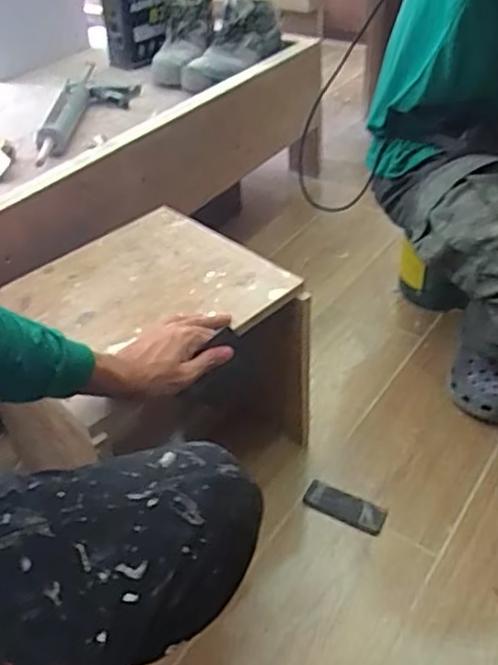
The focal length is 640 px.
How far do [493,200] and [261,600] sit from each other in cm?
61.2

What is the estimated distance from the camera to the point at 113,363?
673 millimetres

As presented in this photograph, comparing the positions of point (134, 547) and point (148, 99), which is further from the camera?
point (148, 99)

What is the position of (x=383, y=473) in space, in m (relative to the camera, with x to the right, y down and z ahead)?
(0.208, 0.218, 1.024)

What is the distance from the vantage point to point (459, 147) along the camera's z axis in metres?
0.989

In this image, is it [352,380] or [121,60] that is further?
[121,60]

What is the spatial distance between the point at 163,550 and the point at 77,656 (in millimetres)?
100

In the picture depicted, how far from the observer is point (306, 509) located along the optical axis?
0.965 meters

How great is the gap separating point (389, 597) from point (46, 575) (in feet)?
1.671

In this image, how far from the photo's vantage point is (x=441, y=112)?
102.6 cm

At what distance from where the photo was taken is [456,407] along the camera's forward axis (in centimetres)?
109.4

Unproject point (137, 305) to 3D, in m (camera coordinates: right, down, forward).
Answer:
(-0.146, -0.036, 0.837)

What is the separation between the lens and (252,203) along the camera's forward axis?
1646mm

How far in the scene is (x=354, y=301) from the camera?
53.81 inches

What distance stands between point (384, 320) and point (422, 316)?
0.076m

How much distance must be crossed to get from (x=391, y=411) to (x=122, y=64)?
108.3 centimetres

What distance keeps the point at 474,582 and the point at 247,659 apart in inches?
12.32

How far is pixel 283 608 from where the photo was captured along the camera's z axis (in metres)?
0.861

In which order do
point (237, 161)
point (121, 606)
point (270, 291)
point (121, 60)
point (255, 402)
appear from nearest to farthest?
point (121, 606) < point (270, 291) < point (255, 402) < point (237, 161) < point (121, 60)

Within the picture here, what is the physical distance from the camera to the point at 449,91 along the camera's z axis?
97.4 centimetres

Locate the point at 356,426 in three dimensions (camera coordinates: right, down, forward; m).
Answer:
(0.178, 0.155, 1.086)

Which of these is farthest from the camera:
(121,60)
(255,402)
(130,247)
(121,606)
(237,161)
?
(121,60)

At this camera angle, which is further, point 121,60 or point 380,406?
point 121,60
